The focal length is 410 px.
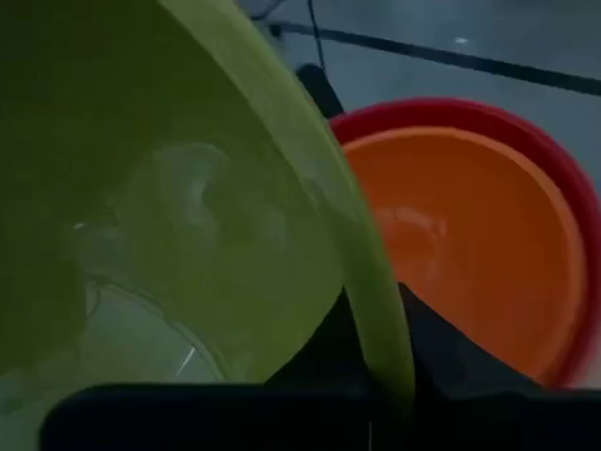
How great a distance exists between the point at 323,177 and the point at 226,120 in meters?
0.070

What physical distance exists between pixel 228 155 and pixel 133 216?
0.151ft

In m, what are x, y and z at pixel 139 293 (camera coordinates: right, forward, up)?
(-0.059, 0.157, -0.025)

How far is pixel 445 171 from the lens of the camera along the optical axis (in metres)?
0.288

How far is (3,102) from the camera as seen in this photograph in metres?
0.130

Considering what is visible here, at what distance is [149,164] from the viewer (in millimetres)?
141

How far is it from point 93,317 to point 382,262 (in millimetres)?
133

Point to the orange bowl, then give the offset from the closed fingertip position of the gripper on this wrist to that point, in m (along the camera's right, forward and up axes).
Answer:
[471,238], offset (0.096, 0.159, 0.010)

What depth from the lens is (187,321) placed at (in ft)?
0.503

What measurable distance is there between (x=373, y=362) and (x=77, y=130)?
12.2cm

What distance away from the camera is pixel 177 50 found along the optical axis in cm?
11.0

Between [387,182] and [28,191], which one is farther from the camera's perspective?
[387,182]

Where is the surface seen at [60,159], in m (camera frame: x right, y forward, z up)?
(-0.080, 0.142, 0.022)

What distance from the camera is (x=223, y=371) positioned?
14.7 cm

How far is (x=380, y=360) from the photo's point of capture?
6.5 cm

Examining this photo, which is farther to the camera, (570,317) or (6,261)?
(570,317)

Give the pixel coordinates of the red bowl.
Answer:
(590,238)

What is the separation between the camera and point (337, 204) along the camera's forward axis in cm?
6.1

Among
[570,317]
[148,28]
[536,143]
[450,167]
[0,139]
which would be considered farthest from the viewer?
[450,167]
